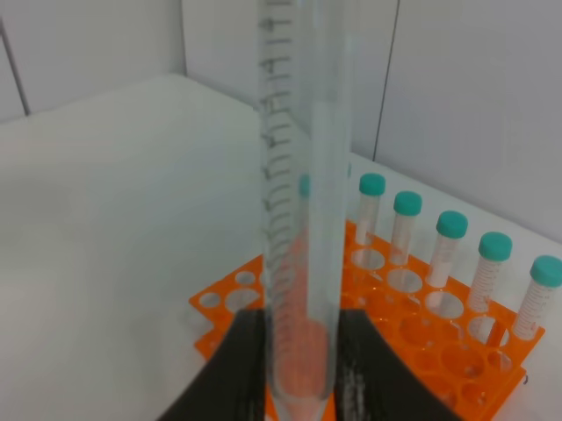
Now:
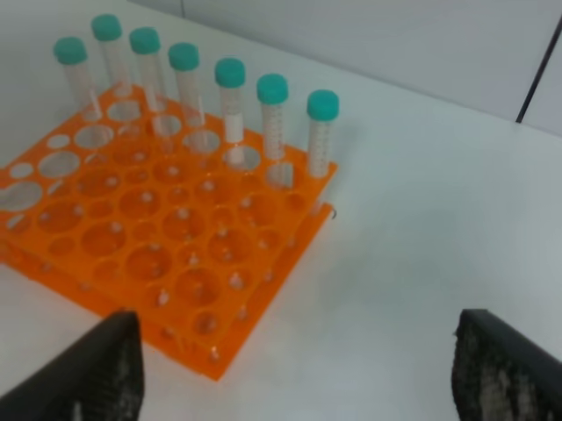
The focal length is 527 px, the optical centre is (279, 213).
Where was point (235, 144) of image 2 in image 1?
[439, 290]
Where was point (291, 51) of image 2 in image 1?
[477, 206]
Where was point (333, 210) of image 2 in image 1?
[525, 375]
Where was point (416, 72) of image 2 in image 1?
out of view
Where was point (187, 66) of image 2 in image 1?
[409, 212]
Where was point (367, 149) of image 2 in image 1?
[559, 317]
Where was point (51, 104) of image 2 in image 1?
[255, 220]
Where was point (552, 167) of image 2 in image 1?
out of view
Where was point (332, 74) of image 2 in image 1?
[519, 234]
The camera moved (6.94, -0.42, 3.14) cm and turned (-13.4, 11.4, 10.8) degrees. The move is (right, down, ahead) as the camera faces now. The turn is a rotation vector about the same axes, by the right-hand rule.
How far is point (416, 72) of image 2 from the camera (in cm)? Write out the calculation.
Same point in image 1: out of view, so can't triangulate
Estimated depth ≈ 51.9 cm
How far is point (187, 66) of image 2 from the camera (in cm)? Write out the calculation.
Same point in image 1: (409, 212)
Lens distortion: small
Without the rotation = (409, 212) rotated by (13.4, -11.4, -10.8) degrees = (290, 74)
Shift in x = 290 - 187 = 103 px
Pixels from centre = 290 - 279 = 11 px
Depth = (focal length * move right - pixels from centre * move ahead) / shift = (527 * 6.94 - 11 * 3.14) / 103 = (3657.38 - 34.54) / 103 = 3622.84 / 103 = 35.2 cm
